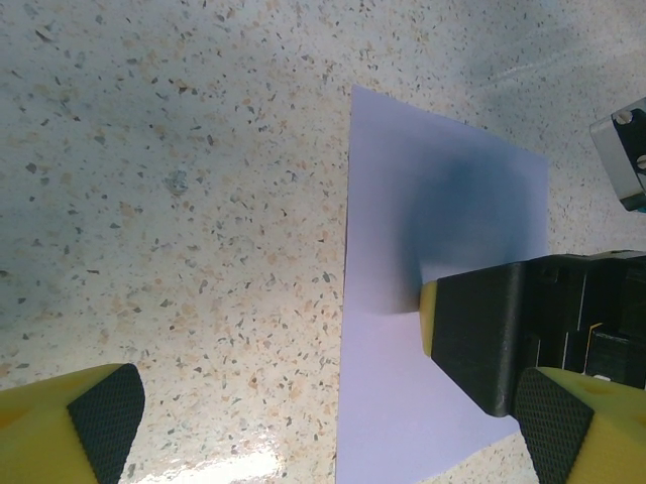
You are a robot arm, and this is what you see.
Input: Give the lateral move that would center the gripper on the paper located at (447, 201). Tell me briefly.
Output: 6.7 cm right, roughly.
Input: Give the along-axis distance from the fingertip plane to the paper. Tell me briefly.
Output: About 14.2 cm along the axis.
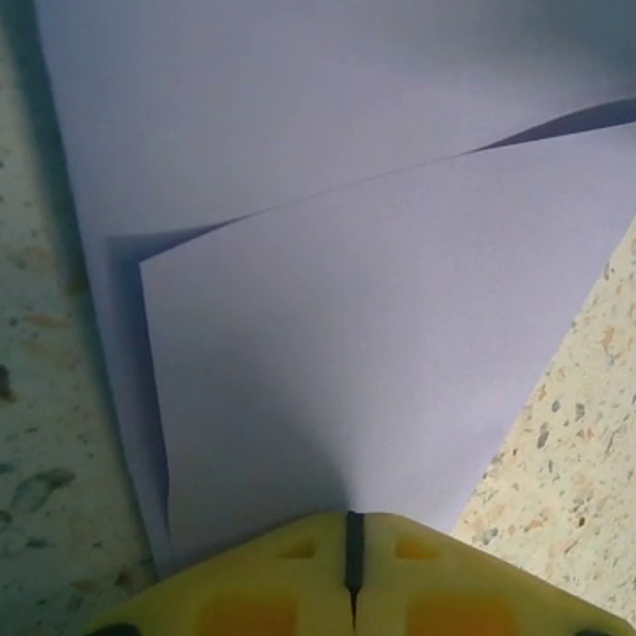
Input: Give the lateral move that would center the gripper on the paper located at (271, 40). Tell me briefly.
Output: 0.9 cm left, roughly.
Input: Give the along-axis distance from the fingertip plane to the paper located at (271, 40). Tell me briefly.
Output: About 0.6 cm along the axis.
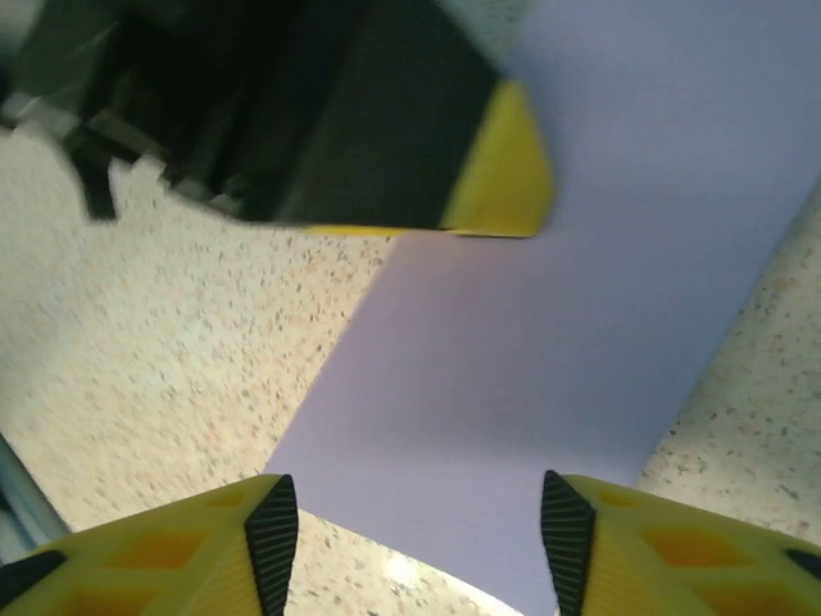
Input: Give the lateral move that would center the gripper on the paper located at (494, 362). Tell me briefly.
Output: 2.9 cm right, roughly.
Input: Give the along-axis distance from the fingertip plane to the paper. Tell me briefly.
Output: About 9.5 cm along the axis.
